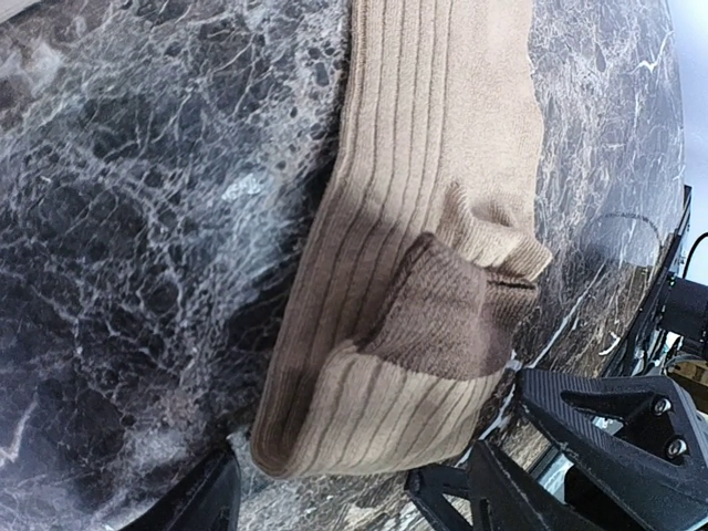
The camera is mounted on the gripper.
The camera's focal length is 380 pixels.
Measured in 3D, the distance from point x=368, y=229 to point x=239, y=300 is 36 millimeters.
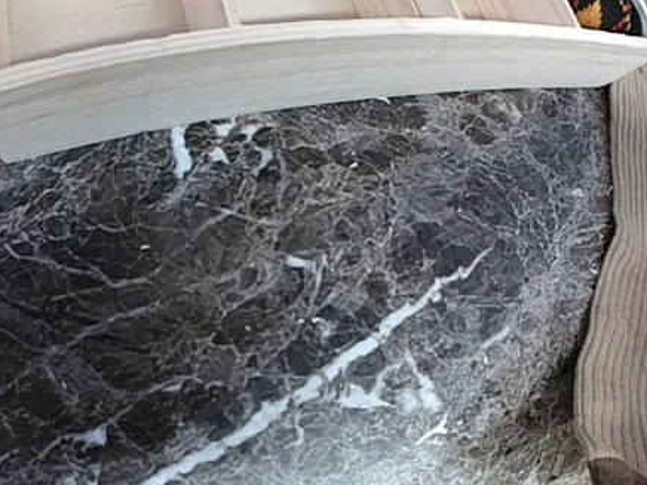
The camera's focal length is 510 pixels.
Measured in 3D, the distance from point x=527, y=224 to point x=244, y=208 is 131 millimeters.
